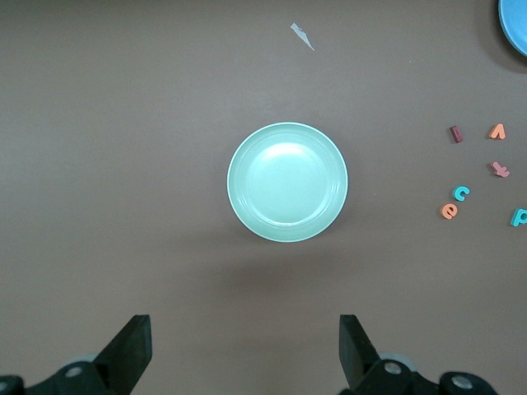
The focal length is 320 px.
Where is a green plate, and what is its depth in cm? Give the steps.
Position in the image: (288, 174)
Edges: (227, 182), (347, 182)
Size in pixels = 347 - 227 = 120 px
Physical size ≈ 19.5 cm
Distance from the camera = focal length × physical size / size in pixels = 320 × 19.5 / 120 = 52.0 cm
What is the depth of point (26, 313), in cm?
58.4
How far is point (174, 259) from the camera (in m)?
0.566
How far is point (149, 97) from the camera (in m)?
0.531
